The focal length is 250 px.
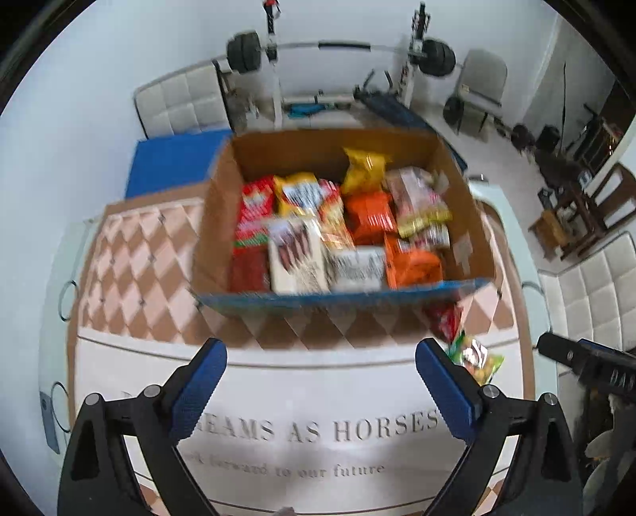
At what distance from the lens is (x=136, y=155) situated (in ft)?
2.29

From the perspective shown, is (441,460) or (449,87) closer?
(441,460)

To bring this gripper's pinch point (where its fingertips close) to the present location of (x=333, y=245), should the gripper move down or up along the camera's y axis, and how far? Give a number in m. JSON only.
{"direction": "up", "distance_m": 0.064}

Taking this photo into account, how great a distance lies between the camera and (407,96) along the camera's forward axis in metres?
1.41

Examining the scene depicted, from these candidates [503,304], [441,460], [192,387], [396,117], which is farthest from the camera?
[396,117]

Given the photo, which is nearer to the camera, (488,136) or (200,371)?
(200,371)

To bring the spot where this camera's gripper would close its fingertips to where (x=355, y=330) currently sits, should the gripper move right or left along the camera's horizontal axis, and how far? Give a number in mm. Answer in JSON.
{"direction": "right", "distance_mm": 48}

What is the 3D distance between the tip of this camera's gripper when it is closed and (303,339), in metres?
0.18

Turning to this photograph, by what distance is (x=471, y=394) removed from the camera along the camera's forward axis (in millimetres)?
64

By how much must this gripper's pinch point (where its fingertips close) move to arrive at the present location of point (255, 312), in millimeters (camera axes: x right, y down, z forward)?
(-77, 19, 157)

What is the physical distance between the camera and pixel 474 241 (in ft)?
0.87

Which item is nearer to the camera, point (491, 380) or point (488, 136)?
point (491, 380)

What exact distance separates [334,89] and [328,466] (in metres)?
2.13

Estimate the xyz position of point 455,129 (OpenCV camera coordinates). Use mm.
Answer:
(1175, -1188, 1611)

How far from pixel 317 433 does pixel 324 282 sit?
0.19 meters

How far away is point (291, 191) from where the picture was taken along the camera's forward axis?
1.145 feet

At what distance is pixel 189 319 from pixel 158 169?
2.373 feet

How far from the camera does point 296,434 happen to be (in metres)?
0.25

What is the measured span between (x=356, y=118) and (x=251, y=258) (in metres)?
1.82

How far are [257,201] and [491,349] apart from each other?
1.403 ft

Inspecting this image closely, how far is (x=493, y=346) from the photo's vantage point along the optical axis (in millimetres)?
287

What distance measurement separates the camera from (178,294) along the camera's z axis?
1.082ft

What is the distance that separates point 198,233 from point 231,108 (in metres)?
1.74

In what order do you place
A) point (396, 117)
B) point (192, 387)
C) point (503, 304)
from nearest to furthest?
point (192, 387)
point (503, 304)
point (396, 117)

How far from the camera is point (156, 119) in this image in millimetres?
706

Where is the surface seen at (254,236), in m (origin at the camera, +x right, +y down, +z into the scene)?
(-0.091, -0.045, 0.339)

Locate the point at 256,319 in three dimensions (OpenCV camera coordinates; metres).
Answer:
(-0.083, 0.068, 0.315)
